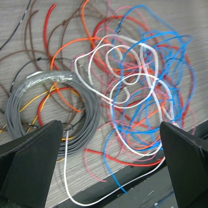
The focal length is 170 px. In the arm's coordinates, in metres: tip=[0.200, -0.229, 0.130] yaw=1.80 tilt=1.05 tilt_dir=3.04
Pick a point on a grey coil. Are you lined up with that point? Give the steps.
Grey coil: pixel (89, 108)
Spot straight below the gripper: (73, 123)
Offset right in the picture ≈ 0.019 m
Offset up in the picture ≈ 0.021 m
Picture right, in the arm's axes = (cos(yaw), sin(yaw)) = (cos(1.80), sin(1.80)) = (-0.227, 0.974)
Picture up, in the arm's axes = (-sin(yaw), cos(yaw)) = (-0.974, -0.227)
Move = offset right × picture right + offset up × picture up = 0.019 × (-0.227, 0.974) + 0.021 × (-0.974, -0.227) = (-0.025, 0.014) m
Target = tip + move = (0.200, -0.229) + (-0.025, 0.014) = (0.175, -0.215) m
Distance to move = √((-0.025)² + 0.014²) = 0.029 m
Lined up (within 0.02 m)? 0.029 ≥ 0.02, so no
